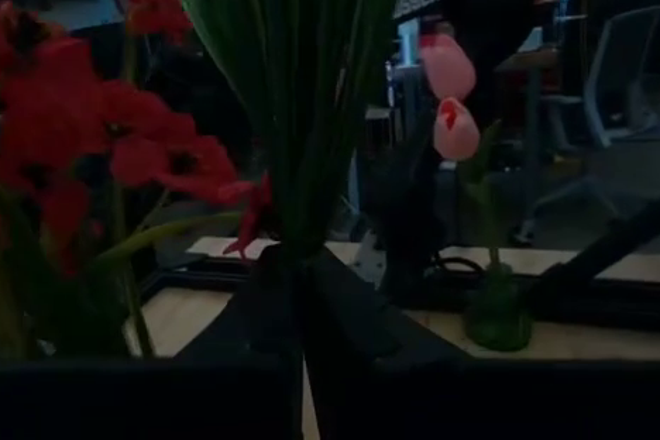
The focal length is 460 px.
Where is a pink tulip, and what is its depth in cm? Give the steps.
Position in the image: (456, 134)
Endpoints: (456, 99), (456, 161)
Size in pixels = 161 - 99 = 62 px
Physical size ≈ 4.3 cm
Distance from the camera = focal length * physical size / size in pixels = 460 * 4.3 / 62 = 31.9 cm
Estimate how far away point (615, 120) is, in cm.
247.3
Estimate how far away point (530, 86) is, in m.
2.392
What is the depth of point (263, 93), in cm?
10.0
